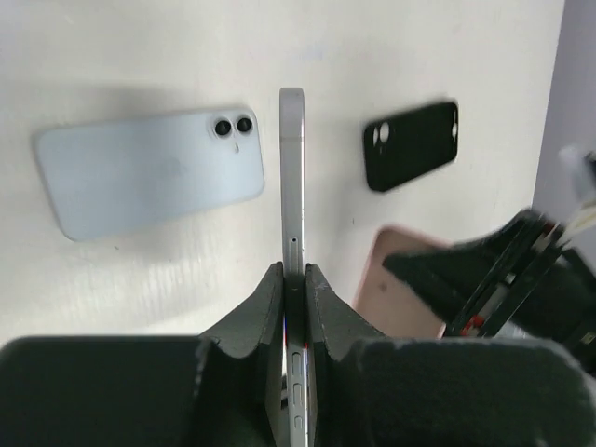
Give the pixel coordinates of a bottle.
There isn't a bottle in this view.
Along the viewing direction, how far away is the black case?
Roughly 401 millimeters from the viewpoint.
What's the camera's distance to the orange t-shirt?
I can't spot any orange t-shirt.
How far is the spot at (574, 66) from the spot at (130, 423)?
About 786 millimeters, straight-line.
